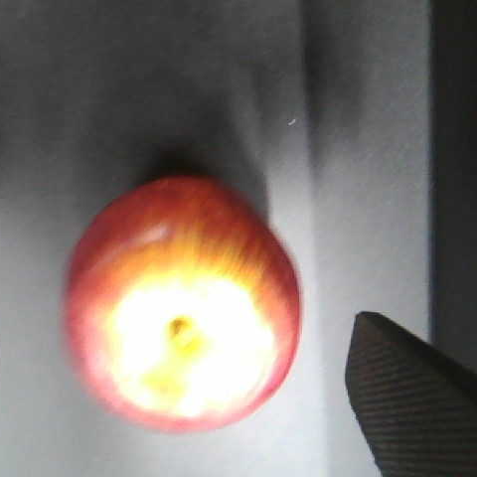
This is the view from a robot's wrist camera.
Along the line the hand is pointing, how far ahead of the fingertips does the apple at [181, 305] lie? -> 1.9 centimetres.
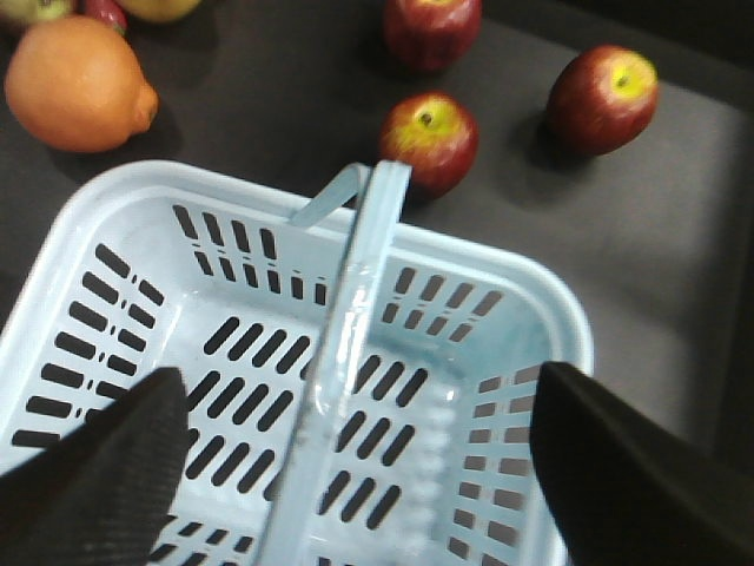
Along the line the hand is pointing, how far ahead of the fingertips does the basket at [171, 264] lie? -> 24.3 centimetres.
